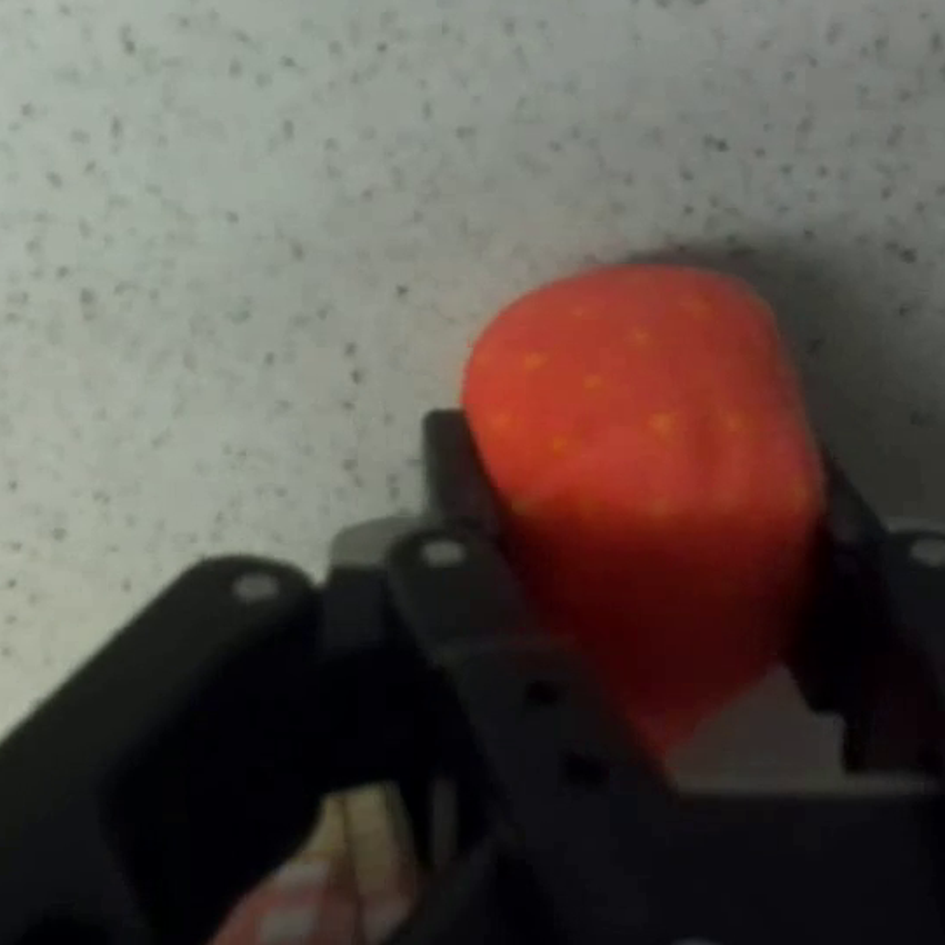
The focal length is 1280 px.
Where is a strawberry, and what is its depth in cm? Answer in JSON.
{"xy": [640, 402], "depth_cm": 14.3}
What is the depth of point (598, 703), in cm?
9.6
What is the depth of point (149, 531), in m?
0.20
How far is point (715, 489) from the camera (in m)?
0.14
